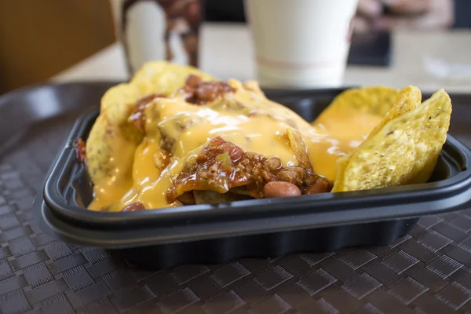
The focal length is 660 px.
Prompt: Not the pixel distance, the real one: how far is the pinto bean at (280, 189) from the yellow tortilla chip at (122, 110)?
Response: 0.09 m

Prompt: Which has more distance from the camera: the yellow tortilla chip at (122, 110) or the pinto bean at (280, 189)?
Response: The yellow tortilla chip

